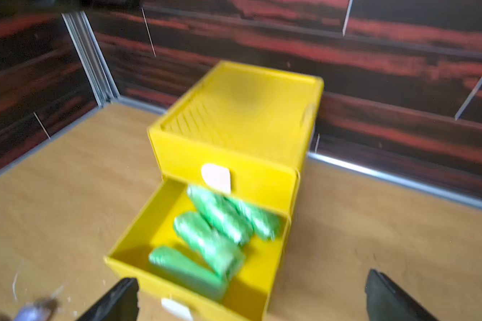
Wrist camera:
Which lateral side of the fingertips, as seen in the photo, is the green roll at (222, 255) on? Left.
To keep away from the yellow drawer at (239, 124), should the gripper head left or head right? Right.
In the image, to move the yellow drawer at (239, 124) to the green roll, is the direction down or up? Down.
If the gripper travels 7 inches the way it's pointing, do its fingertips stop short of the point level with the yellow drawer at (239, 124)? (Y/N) Y.
